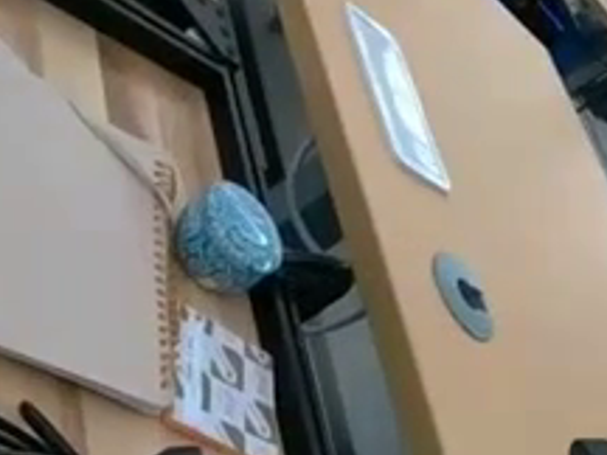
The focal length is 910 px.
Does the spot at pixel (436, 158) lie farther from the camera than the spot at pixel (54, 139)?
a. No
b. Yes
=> b
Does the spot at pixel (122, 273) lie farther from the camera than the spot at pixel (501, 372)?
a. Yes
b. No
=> b
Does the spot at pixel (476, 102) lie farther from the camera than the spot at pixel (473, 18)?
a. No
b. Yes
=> a
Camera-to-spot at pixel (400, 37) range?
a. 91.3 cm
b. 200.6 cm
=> a
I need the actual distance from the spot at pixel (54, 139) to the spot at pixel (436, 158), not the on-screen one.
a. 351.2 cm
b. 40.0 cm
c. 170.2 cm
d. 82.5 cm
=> b
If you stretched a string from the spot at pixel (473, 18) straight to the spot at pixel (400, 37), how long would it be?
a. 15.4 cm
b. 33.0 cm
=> b
